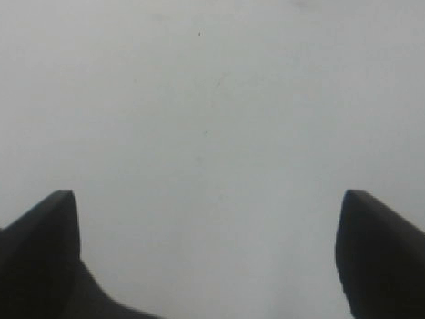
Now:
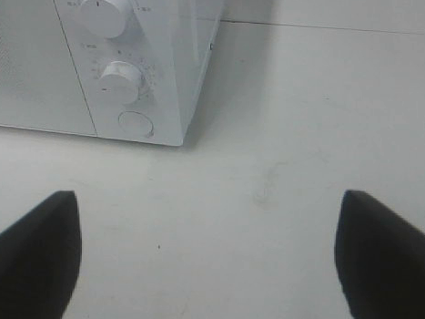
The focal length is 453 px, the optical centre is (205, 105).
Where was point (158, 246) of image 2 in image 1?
[198, 33]
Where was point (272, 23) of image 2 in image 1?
out of view
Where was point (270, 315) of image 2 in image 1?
[297, 93]
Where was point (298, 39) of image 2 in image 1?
out of view
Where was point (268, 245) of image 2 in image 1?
[302, 39]
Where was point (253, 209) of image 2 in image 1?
[291, 9]
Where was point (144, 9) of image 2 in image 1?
out of view
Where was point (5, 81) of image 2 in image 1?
out of view
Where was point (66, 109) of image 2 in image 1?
out of view
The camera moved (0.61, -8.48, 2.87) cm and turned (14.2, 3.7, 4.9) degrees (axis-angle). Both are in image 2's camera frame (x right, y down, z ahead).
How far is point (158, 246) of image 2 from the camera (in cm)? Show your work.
Same point in image 1: (198, 33)
Lens distortion: small
Corrected for the turn = (198, 33) rotated by (-14.2, -3.7, -4.9) degrees = (167, 148)
Parallax in y = 148 - 246 = -98 px
Pixels from centre = 148 - 105 = 43 px
Depth = (focal length · move down - pixels from centre · move ahead) / parallax = (453 · (-8.48) - 43 · 2.87) / (-98) = (-3841.44 - 123.41) / (-98) = -3964.85 / (-98) = 40.5 cm
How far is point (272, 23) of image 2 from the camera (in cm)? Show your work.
Same point in image 1: out of view, so can't triangulate
Depth ≈ 64.1 cm
